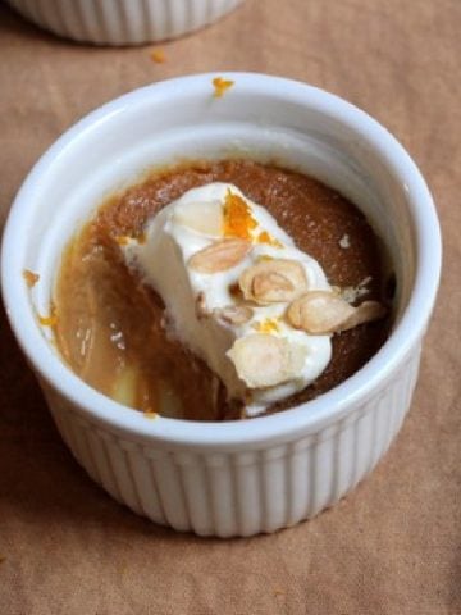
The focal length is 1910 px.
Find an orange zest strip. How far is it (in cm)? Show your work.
Location: (237, 218)
Edge pixels: (229, 190), (243, 238)
Apparent span = √((243 − 229)² + (238 − 190)²) = 50 px
Real span ≈ 1.1 cm
Depth = focal length × real span ÷ apparent span = 1910 × 1.1 ÷ 50 = 42.0 cm
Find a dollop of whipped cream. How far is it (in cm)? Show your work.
Location: (234, 291)
Edge pixels: (178, 199), (296, 391)
Apparent span = √((296 − 178)² + (391 − 199)²) = 225 px
Real span ≈ 4.7 cm
Depth = focal length × real span ÷ apparent span = 1910 × 4.7 ÷ 225 = 39.9 cm
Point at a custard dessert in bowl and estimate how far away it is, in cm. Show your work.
Location: (222, 291)
Edge pixels: (55, 309), (388, 276)
Apparent span = √((388 − 55)² + (309 − 276)²) = 335 px
Real span ≈ 7.1 cm
Depth = focal length × real span ÷ apparent span = 1910 × 7.1 ÷ 335 = 40.5 cm
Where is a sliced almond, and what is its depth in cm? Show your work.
Location: (329, 313)
Edge pixels: (287, 313), (384, 313)
Apparent span = 384 − 287 = 97 px
Real span ≈ 2.0 cm
Depth = focal length × real span ÷ apparent span = 1910 × 2.0 ÷ 97 = 39.4 cm
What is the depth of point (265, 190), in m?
0.42
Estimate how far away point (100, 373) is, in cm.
40.8
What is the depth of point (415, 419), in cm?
42.4
